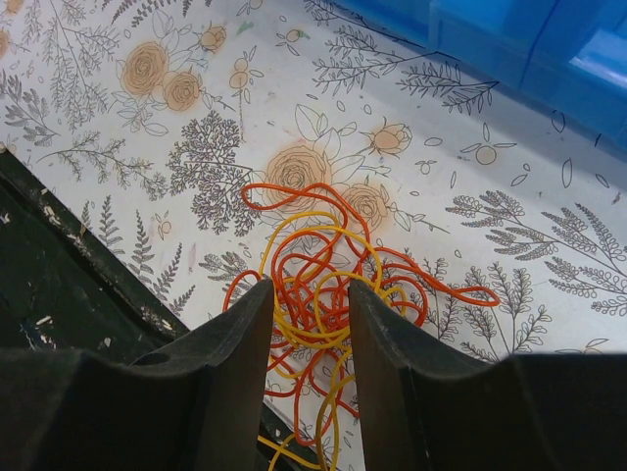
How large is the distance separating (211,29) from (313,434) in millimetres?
251

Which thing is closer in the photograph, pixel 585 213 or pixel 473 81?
pixel 585 213

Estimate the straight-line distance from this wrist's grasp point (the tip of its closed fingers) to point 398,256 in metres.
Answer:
0.057

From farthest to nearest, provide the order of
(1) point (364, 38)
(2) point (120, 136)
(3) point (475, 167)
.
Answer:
(2) point (120, 136) → (1) point (364, 38) → (3) point (475, 167)

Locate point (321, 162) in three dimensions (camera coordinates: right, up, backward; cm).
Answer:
(0.4, 4.2, -21.1)

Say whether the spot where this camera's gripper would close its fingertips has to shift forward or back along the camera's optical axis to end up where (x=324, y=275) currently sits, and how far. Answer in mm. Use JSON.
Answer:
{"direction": "forward", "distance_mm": 52}

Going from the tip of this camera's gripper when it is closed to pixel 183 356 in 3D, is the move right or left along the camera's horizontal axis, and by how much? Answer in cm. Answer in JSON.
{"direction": "left", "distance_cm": 2.4}

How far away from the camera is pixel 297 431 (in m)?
0.196

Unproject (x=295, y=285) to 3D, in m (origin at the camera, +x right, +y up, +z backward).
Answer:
(-0.010, -0.024, -0.203)

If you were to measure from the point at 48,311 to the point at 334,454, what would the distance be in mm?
225

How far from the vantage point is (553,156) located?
172 mm

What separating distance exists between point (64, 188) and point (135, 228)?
7.7cm

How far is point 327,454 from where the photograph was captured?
19.1 centimetres

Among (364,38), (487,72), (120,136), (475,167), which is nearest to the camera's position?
(487,72)

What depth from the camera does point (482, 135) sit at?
0.602 feet

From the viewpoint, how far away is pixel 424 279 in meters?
0.182

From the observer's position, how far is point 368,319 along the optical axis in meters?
0.101

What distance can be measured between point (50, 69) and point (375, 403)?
0.354m

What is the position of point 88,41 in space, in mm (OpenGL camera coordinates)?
(-171, 151, -290)

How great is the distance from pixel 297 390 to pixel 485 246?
117 mm

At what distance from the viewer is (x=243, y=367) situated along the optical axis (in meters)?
0.087

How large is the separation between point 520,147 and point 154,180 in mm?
213

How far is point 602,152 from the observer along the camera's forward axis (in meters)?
0.165

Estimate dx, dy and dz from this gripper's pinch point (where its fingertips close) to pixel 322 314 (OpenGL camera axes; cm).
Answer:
(0.6, -1.9, -4.9)

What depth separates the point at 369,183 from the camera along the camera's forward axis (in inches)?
7.86

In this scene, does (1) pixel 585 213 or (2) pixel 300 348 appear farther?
(2) pixel 300 348

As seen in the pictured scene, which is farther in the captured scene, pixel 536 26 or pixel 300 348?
pixel 300 348
